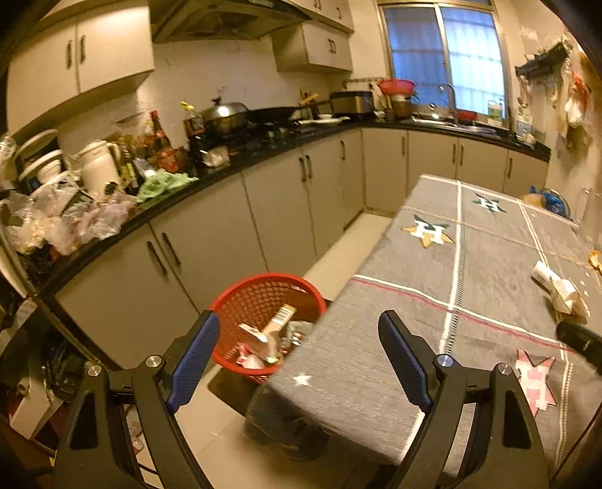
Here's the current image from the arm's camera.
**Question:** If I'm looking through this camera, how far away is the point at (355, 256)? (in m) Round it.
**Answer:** 1.49

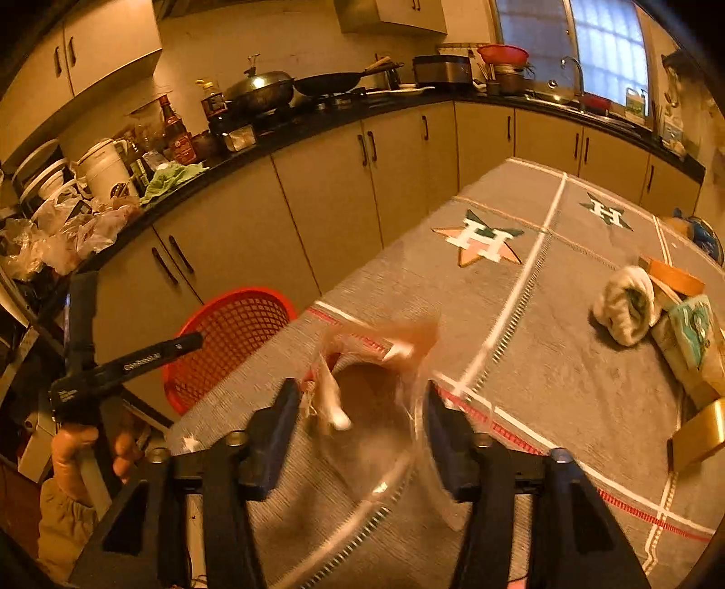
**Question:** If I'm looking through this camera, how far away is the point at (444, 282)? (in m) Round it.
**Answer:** 0.24

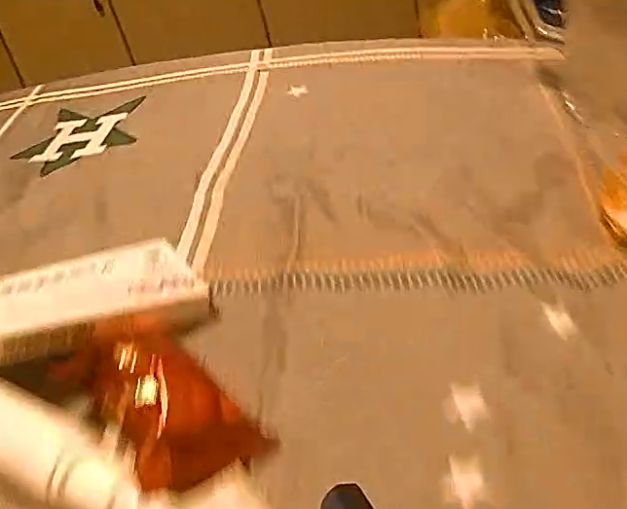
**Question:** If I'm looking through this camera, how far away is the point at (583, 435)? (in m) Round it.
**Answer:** 0.19

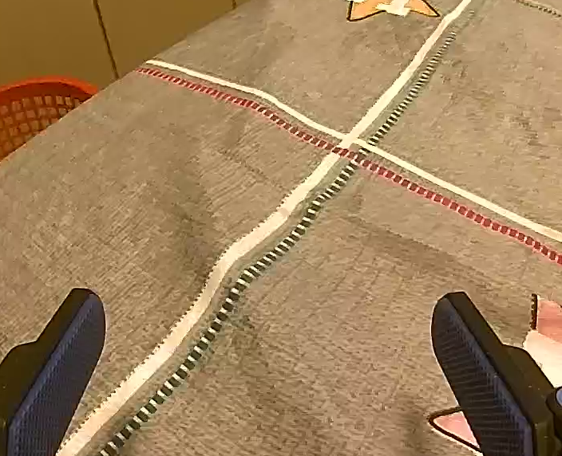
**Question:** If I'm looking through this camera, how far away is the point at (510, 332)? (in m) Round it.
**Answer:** 0.16

